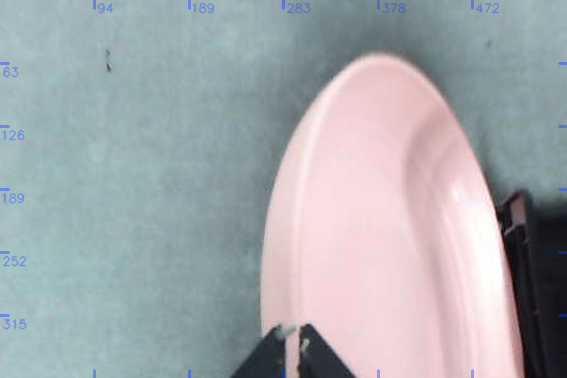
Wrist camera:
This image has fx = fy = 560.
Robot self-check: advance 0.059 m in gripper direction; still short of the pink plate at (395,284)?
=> Yes.
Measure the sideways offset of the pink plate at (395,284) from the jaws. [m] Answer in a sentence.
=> The horizontal offset in the image from the tool tip to the pink plate at (395,284) is 0.044 m to the right.
